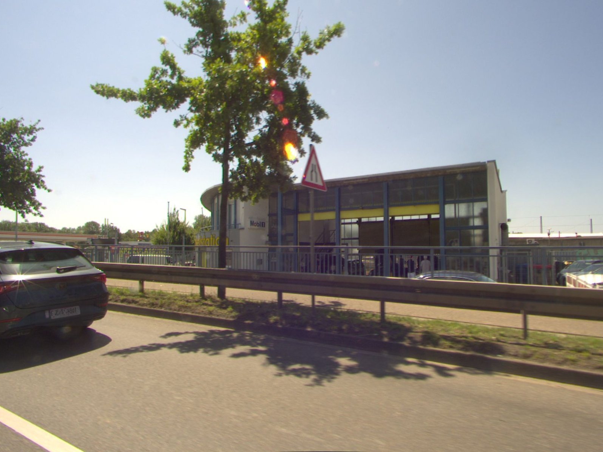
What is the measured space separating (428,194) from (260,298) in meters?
13.8

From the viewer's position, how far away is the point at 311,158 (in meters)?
6.36

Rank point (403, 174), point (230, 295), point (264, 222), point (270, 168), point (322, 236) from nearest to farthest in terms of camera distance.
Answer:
1. point (270, 168)
2. point (230, 295)
3. point (403, 174)
4. point (264, 222)
5. point (322, 236)

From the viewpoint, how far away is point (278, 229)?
2520 cm

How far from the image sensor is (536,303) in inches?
170

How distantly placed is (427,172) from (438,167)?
0.62m

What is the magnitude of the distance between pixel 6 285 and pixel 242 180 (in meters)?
5.30

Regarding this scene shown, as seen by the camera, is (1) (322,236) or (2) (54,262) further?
(1) (322,236)

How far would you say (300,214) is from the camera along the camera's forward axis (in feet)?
79.5

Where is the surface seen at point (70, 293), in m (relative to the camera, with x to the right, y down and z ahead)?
(-3.10, 0.87, 5.15)

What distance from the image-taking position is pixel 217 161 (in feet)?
28.2

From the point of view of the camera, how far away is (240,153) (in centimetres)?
798

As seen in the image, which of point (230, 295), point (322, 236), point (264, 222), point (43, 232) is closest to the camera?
point (230, 295)

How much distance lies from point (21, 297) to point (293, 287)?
3645 mm

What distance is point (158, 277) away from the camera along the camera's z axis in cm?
810

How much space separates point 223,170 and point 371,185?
14856mm

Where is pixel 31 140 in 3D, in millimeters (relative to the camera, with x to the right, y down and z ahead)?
(-10846, -3313, 15580)

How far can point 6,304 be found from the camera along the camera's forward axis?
4660 millimetres

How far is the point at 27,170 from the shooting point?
14394mm

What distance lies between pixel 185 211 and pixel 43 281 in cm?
4026

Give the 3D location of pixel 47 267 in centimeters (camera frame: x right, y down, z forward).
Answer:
(-341, 55, 518)

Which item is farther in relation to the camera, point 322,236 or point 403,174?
point 322,236

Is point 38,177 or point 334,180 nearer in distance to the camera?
point 38,177
